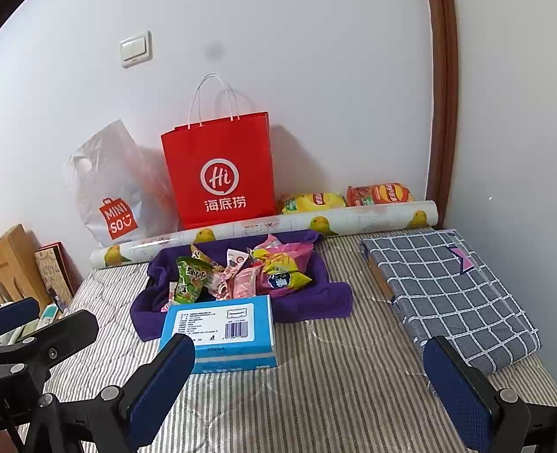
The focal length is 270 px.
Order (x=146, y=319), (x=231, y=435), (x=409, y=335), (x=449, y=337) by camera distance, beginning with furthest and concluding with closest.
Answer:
(x=146, y=319)
(x=409, y=335)
(x=449, y=337)
(x=231, y=435)

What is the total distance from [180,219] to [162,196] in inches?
3.13

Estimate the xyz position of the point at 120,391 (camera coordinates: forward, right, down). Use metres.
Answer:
(0.064, -0.054, 0.051)

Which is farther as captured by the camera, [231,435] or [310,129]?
[310,129]

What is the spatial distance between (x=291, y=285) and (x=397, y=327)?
18.6 centimetres

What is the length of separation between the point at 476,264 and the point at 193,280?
52.0 centimetres

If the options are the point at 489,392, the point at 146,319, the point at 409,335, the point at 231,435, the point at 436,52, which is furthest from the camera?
the point at 436,52

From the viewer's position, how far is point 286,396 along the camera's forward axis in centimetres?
28.5

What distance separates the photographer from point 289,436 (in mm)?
238

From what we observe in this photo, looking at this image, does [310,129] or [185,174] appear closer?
[185,174]

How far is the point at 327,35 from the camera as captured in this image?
1.773ft

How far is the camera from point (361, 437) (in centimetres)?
22.3

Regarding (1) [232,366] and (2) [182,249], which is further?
(2) [182,249]

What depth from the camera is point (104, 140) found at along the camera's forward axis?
1.515 ft

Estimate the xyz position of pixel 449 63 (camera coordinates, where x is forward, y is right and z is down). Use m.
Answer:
(0.516, 0.434, -0.462)

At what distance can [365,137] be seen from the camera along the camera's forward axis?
66.9cm

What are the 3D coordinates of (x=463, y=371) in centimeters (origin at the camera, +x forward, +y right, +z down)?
(6.6, 6.3, 4.9)

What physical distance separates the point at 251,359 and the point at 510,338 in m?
0.387

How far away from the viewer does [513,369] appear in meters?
0.237

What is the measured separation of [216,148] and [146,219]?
23.0 cm

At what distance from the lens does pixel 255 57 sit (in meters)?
0.566

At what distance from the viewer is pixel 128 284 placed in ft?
1.732

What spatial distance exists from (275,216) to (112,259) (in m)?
0.415
